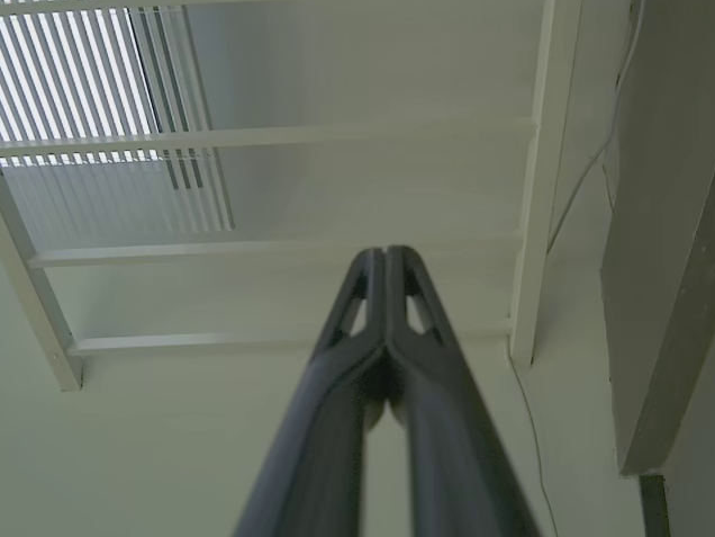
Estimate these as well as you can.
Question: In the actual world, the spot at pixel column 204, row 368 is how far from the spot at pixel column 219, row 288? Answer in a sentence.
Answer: The spot at pixel column 204, row 368 and the spot at pixel column 219, row 288 sit about 15.3 centimeters from each other.

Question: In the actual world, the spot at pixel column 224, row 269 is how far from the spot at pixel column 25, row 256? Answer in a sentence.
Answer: The spot at pixel column 224, row 269 and the spot at pixel column 25, row 256 sit about 33.9 centimeters from each other.

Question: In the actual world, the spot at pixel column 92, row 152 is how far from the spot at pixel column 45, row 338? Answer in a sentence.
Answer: The spot at pixel column 92, row 152 and the spot at pixel column 45, row 338 sit about 39.2 centimeters from each other.

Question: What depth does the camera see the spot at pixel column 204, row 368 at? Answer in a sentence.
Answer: The distance between the camera and the spot at pixel column 204, row 368 comes out to 107.0 centimeters.

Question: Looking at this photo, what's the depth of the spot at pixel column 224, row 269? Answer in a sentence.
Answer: In this image, the depth of the spot at pixel column 224, row 269 is roughly 108.7 centimeters.

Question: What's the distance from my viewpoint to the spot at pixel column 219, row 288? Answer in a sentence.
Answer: The spot at pixel column 219, row 288 appears at a camera distance of 108.1 centimeters.

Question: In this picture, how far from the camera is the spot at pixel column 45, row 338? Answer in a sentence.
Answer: Along the camera's viewing axis, the spot at pixel column 45, row 338 is 101.2 centimeters out.

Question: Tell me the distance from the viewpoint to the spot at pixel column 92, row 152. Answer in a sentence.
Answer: The spot at pixel column 92, row 152 is at a depth of 82.1 centimeters.

